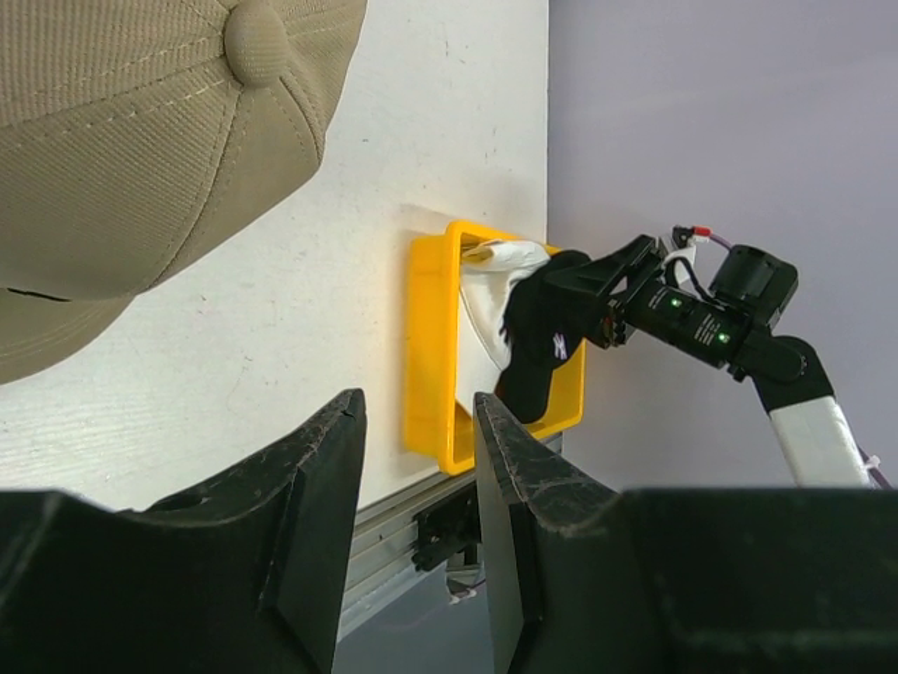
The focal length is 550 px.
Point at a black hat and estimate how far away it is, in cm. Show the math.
Position in the image: (543, 326)
Opposite edges: (535, 420), (550, 259)
Size in the image = sqrt((550 - 535)**2 + (420 - 259)**2) = 162 px
True size ~ 21.0 cm
Depth = focal length * true size / size in the image = 550 * 21.0 / 162 = 71.3 cm
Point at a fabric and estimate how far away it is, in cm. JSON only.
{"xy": [160, 120], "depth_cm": 11.2}
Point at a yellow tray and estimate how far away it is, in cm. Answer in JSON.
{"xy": [438, 428], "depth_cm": 53.9}
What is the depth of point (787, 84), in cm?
70.3
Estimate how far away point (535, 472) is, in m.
0.089
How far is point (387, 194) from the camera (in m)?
0.529
